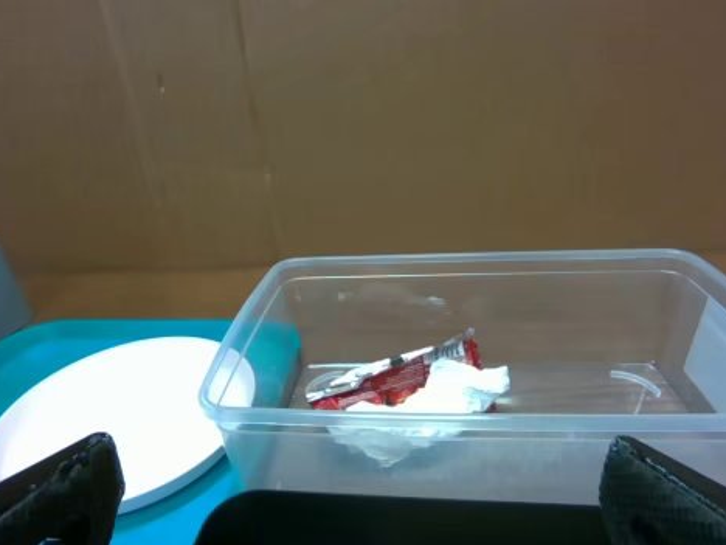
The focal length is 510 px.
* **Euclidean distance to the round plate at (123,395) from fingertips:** 0.38 m
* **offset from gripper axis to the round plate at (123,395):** left 0.19 m, down 0.19 m
